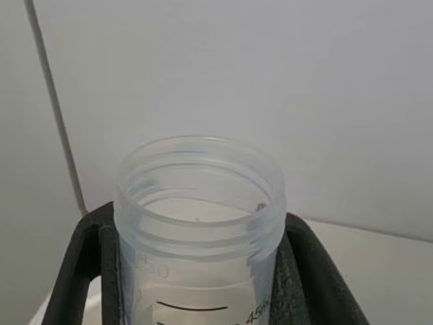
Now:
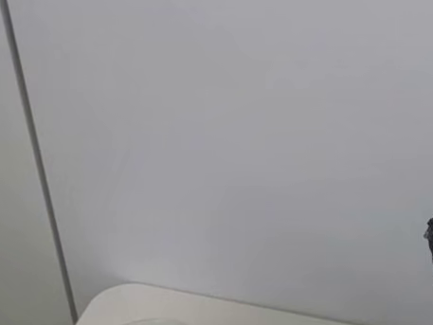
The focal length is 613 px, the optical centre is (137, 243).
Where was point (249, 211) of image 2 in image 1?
[312, 93]
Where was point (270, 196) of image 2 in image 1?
[342, 70]
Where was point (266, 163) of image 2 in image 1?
[340, 21]
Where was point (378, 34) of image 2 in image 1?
out of view
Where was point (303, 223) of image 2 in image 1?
[385, 107]
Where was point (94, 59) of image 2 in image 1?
out of view
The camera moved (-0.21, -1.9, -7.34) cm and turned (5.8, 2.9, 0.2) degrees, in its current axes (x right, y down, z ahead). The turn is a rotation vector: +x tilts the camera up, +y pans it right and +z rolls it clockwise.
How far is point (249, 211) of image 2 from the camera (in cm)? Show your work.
Match in image 1: (312, 93)
Lens distortion: small
Without the rotation = (312, 93) rotated by (-5.8, -2.9, -0.2) degrees = (275, 158)
Shift in y = 158 − 211 = -53 px
Pixels from centre = 158 − 243 = -85 px
Depth = (focal length × move down − pixels from centre × move ahead) / shift = (613 × (-1.9) − (-85) × (-7.34)) / (-53) = (-1164.7 − 623.9) / (-53) = -1788.6 / (-53) = 33.7 cm
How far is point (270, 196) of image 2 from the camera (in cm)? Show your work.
Match in image 1: (342, 70)
Lens distortion: small
Without the rotation = (342, 70) rotated by (-5.8, -2.9, -0.2) degrees = (303, 137)
Shift in y = 137 − 196 = -59 px
Pixels from centre = 137 − 243 = -106 px
Depth = (focal length × move down − pixels from centre × move ahead) / shift = (613 × (-1.9) − (-106) × (-7.34)) / (-59) = (-1164.7 − 778.04) / (-59) = -1942.74 / (-59) = 32.9 cm
